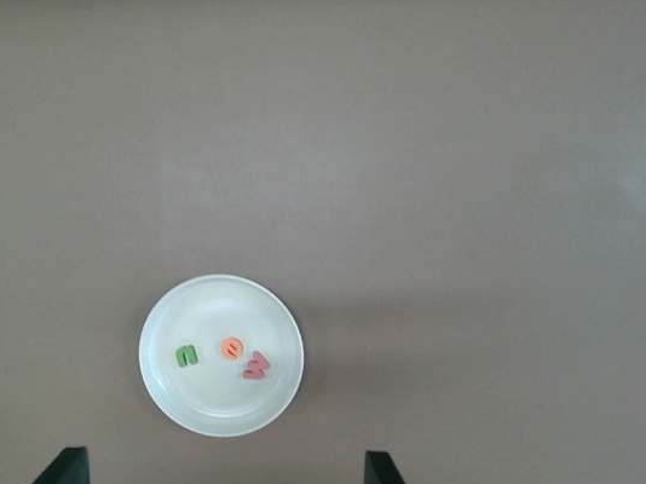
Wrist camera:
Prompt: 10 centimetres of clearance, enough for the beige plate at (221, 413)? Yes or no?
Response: no

